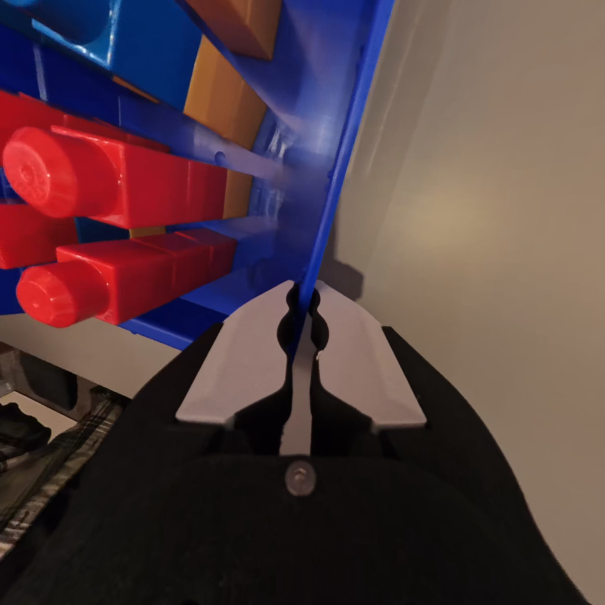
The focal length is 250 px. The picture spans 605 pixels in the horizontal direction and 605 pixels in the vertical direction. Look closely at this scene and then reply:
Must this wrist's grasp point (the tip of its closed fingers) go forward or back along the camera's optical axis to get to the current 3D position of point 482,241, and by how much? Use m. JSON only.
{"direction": "forward", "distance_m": 0.032}

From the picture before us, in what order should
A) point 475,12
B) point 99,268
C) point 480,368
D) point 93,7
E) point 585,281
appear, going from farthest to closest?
point 480,368, point 585,281, point 475,12, point 99,268, point 93,7

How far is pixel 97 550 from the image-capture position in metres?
0.040

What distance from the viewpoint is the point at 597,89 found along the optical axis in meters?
0.139

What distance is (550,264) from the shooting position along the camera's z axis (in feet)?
0.561

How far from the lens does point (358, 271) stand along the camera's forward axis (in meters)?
0.204

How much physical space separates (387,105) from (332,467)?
7.93 inches

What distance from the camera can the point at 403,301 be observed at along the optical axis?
0.203 metres

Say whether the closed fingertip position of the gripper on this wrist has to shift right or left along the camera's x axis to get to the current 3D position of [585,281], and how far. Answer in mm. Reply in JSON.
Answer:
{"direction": "right", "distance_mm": 189}

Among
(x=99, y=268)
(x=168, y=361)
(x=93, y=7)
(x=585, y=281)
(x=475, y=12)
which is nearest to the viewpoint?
(x=93, y=7)

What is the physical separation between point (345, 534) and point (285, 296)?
8.2cm

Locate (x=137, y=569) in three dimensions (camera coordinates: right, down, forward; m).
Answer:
(-0.025, 0.040, 0.038)

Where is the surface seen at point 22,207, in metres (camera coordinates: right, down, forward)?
(-0.146, -0.049, 0.133)

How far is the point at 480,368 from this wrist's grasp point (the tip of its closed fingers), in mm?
169

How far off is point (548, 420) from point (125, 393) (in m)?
0.443

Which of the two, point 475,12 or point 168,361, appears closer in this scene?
point 475,12

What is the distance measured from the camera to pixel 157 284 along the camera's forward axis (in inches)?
5.48

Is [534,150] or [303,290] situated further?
[534,150]

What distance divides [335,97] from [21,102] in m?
0.162

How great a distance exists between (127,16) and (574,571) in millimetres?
514

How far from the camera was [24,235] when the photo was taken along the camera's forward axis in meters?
0.138

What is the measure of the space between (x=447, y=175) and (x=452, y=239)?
43 millimetres

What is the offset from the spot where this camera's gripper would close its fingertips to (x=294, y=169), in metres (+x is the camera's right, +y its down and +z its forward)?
(-0.006, -0.084, 0.036)

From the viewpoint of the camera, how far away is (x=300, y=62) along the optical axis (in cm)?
15.7

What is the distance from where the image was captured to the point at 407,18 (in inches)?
5.80

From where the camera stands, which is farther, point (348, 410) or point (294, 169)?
point (294, 169)

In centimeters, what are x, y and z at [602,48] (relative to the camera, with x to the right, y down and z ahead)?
(15.8, -13.3, 13.3)
